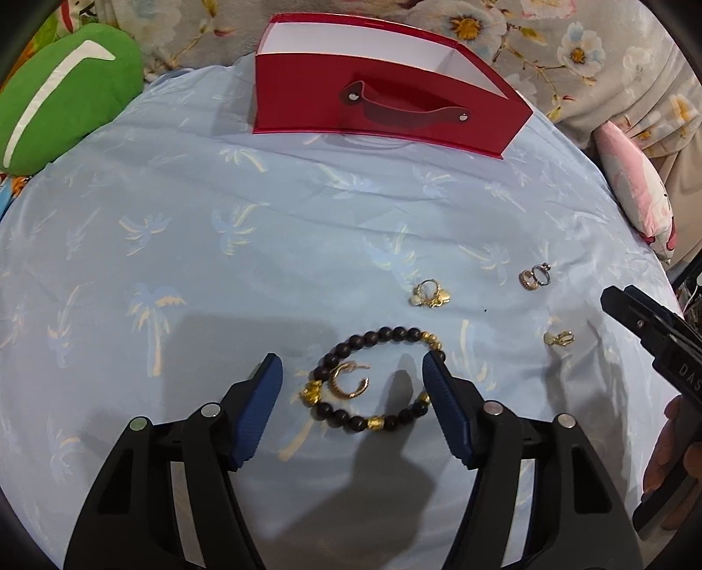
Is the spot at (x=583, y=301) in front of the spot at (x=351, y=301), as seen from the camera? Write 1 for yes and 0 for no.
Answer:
0
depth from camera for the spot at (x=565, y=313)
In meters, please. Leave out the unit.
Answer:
0.174
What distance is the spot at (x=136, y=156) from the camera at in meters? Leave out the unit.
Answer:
0.196
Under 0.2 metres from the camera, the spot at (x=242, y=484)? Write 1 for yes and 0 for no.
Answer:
1
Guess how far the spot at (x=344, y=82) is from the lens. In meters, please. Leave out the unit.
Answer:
0.203
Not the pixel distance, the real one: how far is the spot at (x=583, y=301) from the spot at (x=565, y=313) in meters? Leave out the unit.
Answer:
0.045
